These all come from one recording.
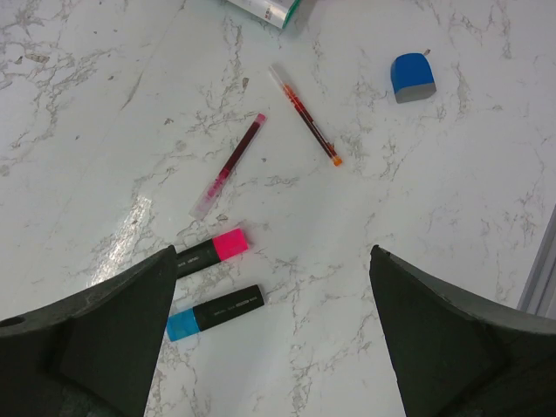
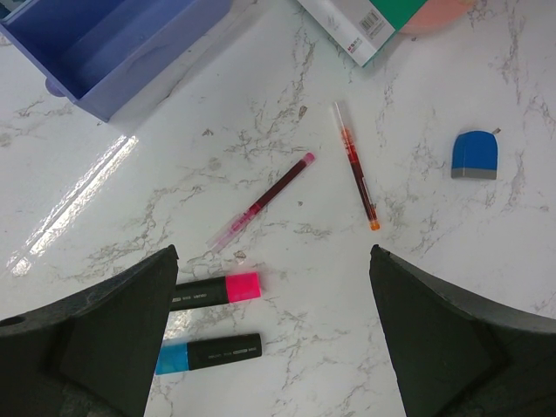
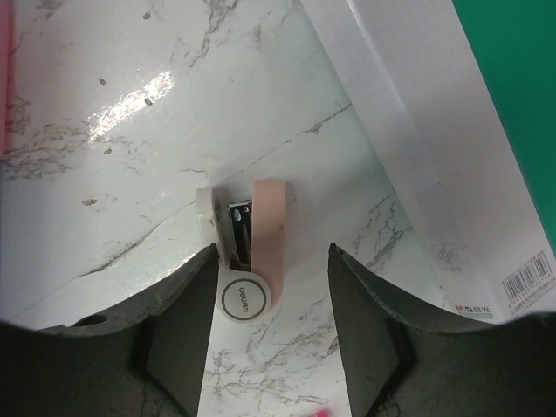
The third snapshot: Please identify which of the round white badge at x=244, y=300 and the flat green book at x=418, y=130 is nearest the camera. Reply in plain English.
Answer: That's the flat green book.
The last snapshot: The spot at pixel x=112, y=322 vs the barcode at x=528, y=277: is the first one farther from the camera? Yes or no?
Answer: no
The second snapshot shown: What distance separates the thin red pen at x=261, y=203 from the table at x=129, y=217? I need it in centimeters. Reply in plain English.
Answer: About 13.0 cm.
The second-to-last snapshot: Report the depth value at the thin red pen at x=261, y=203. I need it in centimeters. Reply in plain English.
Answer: About 34.6 cm.
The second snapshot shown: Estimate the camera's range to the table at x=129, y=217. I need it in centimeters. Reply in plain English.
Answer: Depth: 33.3 cm.
